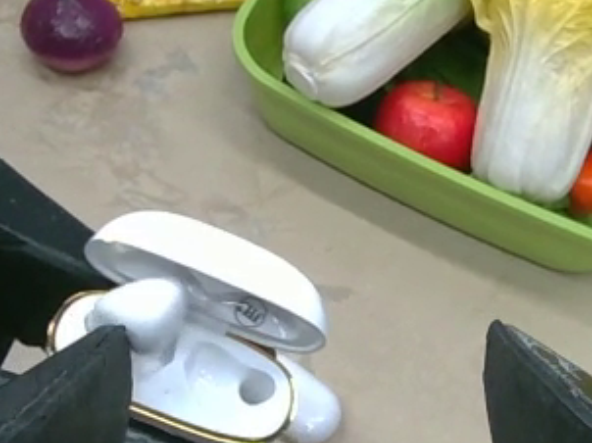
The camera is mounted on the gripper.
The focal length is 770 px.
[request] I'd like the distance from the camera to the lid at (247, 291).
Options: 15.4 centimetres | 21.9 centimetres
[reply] 15.4 centimetres
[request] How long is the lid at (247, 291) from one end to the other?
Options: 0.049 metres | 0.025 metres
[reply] 0.049 metres
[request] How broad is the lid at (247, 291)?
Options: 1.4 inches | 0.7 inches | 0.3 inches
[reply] 0.7 inches
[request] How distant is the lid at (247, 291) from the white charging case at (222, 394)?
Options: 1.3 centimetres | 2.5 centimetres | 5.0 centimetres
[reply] 2.5 centimetres
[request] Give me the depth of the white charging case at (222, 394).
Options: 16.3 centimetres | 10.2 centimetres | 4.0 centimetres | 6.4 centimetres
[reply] 16.3 centimetres
